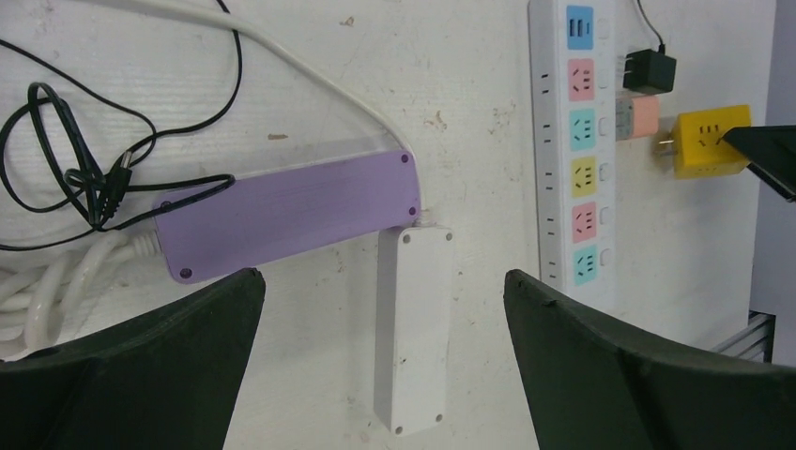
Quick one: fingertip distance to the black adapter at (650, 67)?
40.1 centimeters.
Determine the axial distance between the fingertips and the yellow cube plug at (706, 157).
24.5 centimeters.
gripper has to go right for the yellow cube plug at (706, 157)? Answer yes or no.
Yes.
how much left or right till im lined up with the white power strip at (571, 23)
14.7 centimeters right.
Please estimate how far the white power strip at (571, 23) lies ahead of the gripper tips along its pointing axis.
26.2 centimeters.
